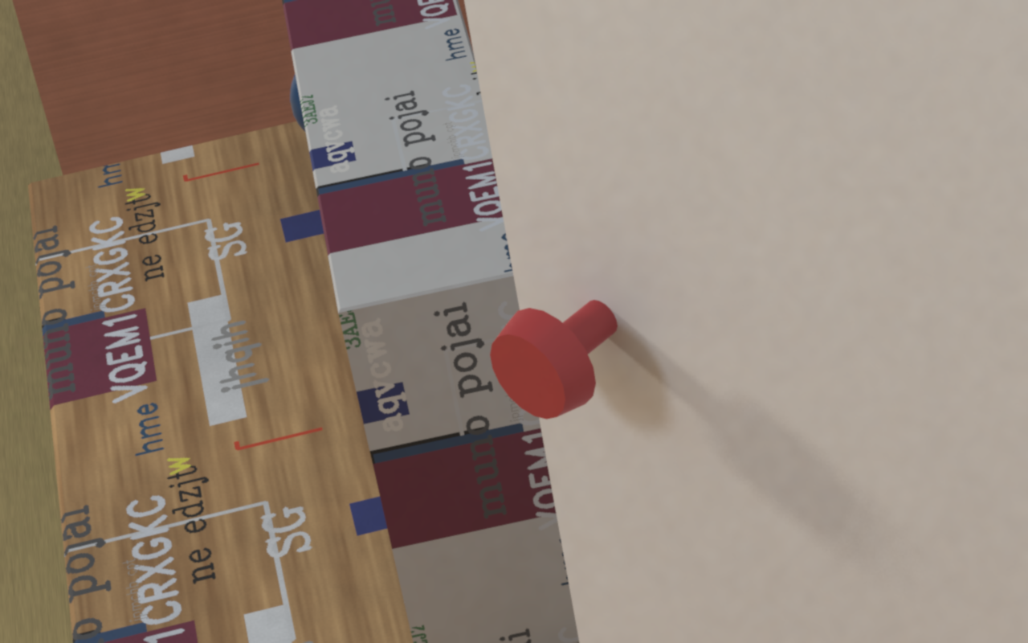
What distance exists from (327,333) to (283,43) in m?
0.502

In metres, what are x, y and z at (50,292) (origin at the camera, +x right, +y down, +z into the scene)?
(-0.190, -0.012, 1.106)

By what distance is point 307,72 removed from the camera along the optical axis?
3.014 ft

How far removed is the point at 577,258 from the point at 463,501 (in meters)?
0.204

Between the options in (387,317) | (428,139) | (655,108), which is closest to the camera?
(655,108)

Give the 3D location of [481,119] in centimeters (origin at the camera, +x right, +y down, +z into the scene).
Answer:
(-1.1, -6.5, 87.7)

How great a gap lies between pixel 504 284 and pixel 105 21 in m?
0.744

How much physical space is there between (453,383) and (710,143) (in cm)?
23.4

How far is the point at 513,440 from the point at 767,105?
0.892 ft

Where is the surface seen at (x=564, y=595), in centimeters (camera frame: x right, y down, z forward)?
(1.6, 8.9, 87.6)

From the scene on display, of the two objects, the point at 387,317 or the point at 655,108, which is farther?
the point at 387,317

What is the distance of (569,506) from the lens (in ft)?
2.367

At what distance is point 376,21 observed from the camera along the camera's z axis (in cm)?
94.1

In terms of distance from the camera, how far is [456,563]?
862 mm

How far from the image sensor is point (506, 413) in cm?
83.1

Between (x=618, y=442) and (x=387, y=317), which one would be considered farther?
(x=387, y=317)

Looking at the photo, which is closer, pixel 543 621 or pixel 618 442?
pixel 618 442

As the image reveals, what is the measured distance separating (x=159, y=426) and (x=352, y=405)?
0.074 meters

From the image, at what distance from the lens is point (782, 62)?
57.4cm

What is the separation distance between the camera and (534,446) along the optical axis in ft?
2.756

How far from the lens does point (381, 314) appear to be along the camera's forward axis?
31.64 inches

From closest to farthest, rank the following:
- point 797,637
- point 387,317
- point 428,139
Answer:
point 797,637 < point 387,317 < point 428,139

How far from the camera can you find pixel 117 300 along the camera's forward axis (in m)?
1.095
